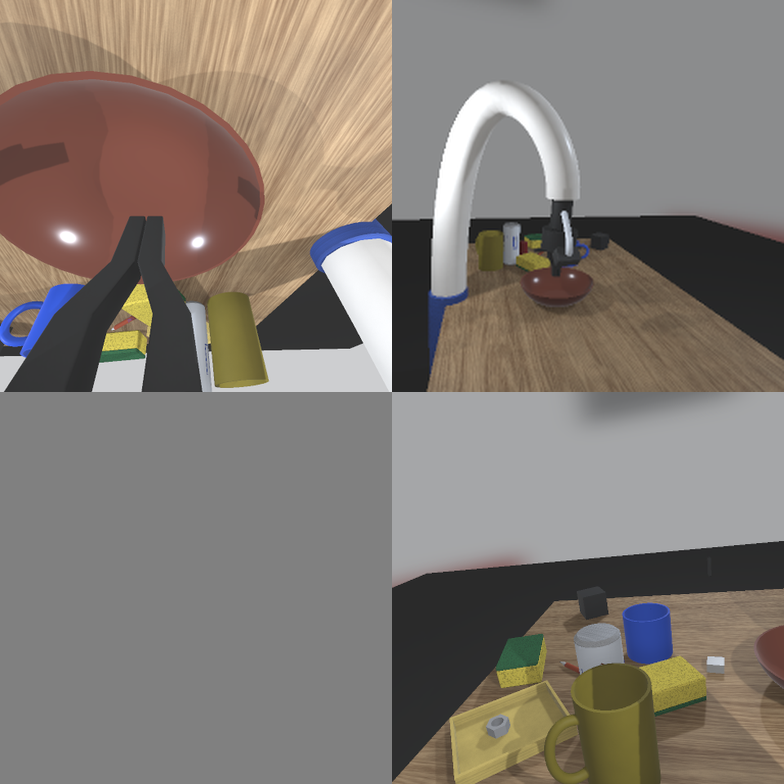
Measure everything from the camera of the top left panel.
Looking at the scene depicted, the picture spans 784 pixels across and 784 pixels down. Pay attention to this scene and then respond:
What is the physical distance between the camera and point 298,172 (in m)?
0.188

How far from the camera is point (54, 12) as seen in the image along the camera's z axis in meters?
0.108

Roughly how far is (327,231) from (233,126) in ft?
0.611

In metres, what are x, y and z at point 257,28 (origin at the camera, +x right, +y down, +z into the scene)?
(0.035, -0.095, 0.117)

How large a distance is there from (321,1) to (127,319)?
48.0 cm

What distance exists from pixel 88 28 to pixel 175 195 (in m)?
0.127

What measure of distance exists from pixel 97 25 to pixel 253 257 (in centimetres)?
27.6

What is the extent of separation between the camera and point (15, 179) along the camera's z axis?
14.1 cm

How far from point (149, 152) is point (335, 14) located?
13.9 centimetres

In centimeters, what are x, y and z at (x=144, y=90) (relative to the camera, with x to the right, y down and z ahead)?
(-2.5, -5.2, 10.1)

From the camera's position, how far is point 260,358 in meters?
0.291

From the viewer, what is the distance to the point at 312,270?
0.312 meters

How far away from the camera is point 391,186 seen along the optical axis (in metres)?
0.206

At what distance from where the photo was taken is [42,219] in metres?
0.169

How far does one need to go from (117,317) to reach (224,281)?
229 millimetres

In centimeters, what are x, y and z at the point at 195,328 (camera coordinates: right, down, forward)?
(-0.1, 21.0, 32.8)

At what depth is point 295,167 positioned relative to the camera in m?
0.183

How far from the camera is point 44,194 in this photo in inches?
6.43
